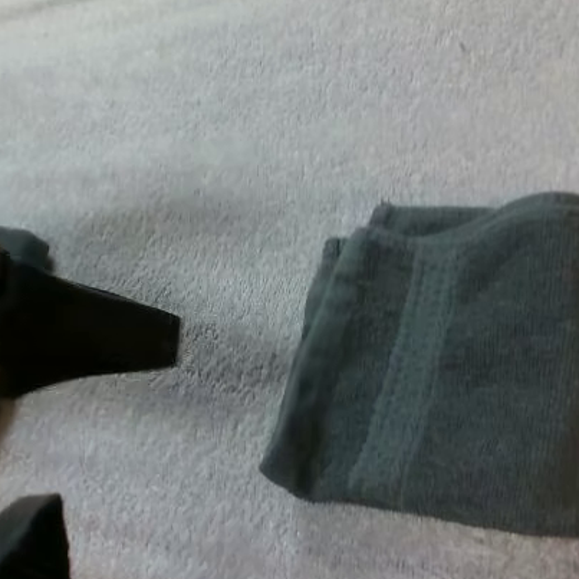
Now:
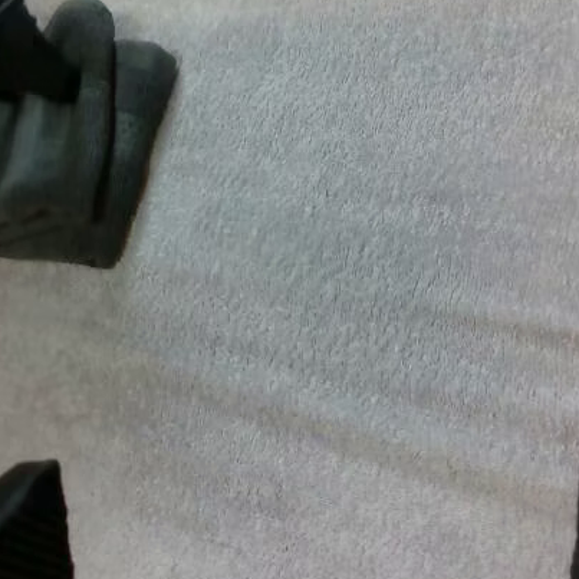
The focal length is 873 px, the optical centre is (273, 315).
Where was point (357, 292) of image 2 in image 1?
[230, 469]
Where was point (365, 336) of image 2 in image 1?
[240, 514]
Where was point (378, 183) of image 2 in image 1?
[246, 362]
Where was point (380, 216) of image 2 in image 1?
[249, 394]
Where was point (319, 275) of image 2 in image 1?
[193, 453]
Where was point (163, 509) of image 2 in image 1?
out of view
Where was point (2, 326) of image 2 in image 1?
out of view
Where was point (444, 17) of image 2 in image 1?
[299, 211]
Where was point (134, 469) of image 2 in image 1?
out of view
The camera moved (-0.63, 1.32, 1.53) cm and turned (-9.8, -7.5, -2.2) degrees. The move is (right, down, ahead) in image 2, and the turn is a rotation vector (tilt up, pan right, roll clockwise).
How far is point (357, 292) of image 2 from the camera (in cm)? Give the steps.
Match in image 1: (230, 469)
Lens distortion: small
Corrected for the turn = (230, 469) rotated by (9.8, 7.5, 2.2) degrees = (342, 319)
Parallax in y = 319 - 292 = 27 px
Pixels from centre = 319 - 315 = 4 px
Depth = (focal length * move down - pixels from centre * move ahead) / parallax = (873 * 1.32 - 4 * 1.53) / 27 = (1152.36 - 6.12) / 27 = 1146.24 / 27 = 42.5 cm
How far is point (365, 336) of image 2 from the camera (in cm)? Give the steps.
Match in image 1: (240, 514)
Lens distortion: small
Corrected for the turn = (240, 514) rotated by (9.8, 7.5, 2.2) degrees = (350, 362)
Parallax in y = 362 - 336 = 26 px
Pixels from centre = 362 - 315 = 47 px
Depth = (focal length * move down - pixels from centre * move ahead) / parallax = (873 * 1.32 - 47 * 1.53) / 26 = (1152.36 - 71.91) / 26 = 1080.45 / 26 = 41.6 cm
